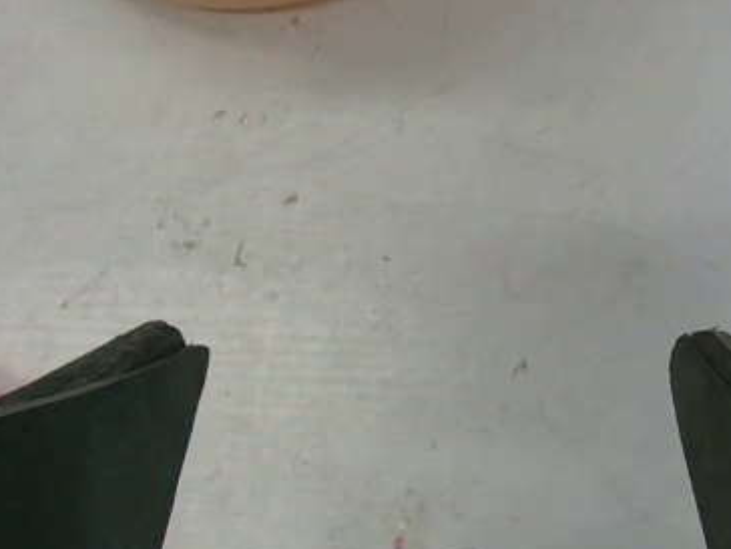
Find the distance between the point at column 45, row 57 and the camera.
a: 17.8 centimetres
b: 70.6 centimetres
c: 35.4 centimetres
c
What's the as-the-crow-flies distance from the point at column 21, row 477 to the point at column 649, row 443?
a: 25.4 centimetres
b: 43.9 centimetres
a
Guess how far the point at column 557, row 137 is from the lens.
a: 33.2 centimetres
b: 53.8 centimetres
a
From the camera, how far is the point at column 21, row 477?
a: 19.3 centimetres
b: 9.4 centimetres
b
